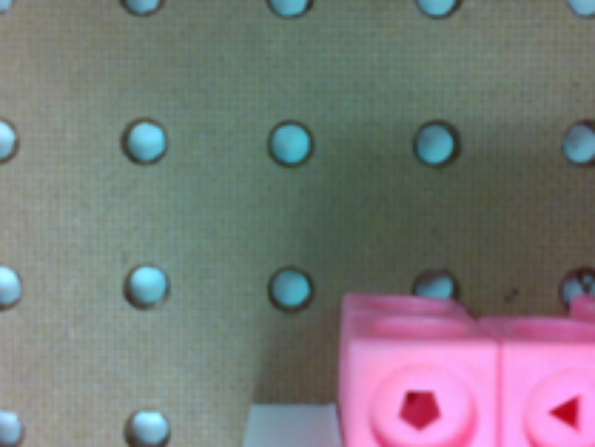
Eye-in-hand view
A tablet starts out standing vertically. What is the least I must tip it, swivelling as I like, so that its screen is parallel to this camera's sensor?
~85 degrees.
